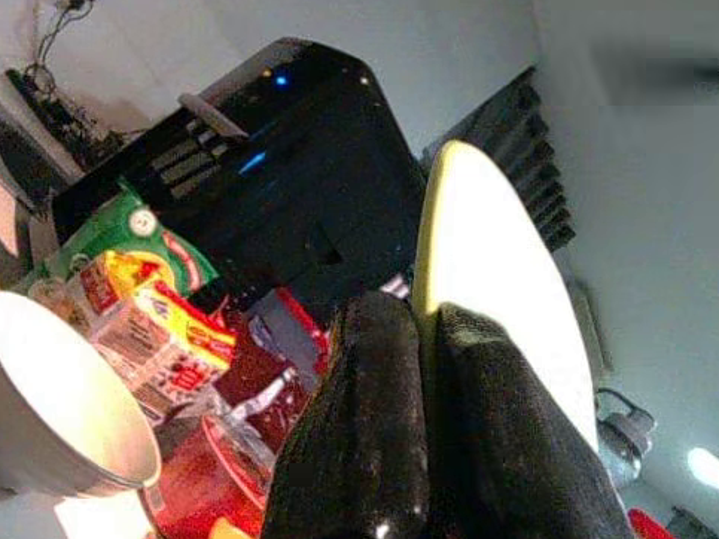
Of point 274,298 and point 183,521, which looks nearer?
point 183,521

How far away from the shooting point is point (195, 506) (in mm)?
490

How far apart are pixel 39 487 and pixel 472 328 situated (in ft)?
1.109

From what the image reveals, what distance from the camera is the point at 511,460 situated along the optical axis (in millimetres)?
60

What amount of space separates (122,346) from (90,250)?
0.102 meters

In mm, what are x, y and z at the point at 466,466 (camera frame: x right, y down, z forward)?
(11, 21, 64)

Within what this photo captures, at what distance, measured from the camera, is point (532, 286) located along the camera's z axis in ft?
0.643

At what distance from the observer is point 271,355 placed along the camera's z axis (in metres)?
0.634

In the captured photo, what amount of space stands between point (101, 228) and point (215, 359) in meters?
0.157

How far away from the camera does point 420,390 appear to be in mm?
71

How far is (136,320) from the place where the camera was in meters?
0.489

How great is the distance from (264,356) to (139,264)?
0.532 feet

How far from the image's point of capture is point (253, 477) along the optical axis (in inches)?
21.73

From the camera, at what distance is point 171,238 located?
58.3 cm

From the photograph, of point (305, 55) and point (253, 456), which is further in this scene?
point (305, 55)

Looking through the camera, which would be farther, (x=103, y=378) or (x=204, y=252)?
(x=204, y=252)

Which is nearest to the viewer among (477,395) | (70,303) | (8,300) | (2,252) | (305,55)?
(477,395)

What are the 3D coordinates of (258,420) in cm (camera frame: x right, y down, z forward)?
(-10.3, 15.3, 60.3)

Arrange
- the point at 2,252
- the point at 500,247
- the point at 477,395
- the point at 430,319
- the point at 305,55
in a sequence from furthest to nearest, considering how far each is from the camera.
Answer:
the point at 305,55 > the point at 2,252 > the point at 500,247 > the point at 430,319 > the point at 477,395

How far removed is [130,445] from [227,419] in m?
0.173

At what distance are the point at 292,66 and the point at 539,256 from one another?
0.745 m

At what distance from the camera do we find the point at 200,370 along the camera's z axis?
549 millimetres

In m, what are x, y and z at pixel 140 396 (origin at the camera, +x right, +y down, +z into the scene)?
(-0.193, 0.112, 0.526)
